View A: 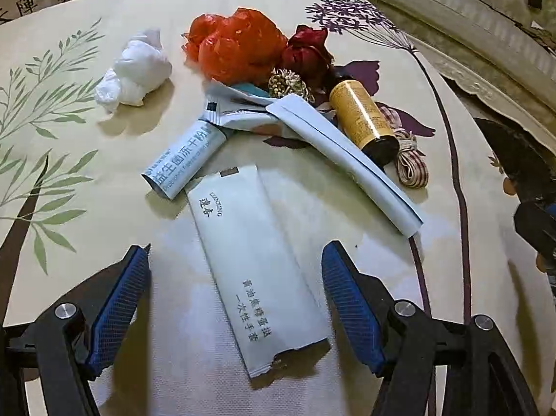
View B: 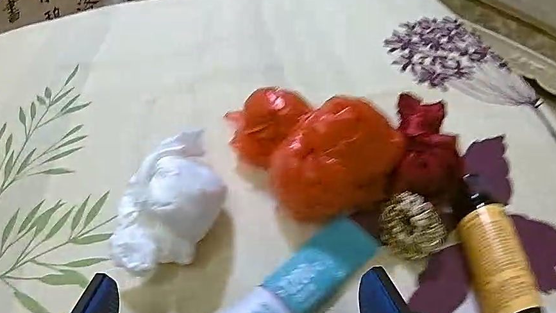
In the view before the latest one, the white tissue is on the left.
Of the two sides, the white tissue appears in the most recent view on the left.
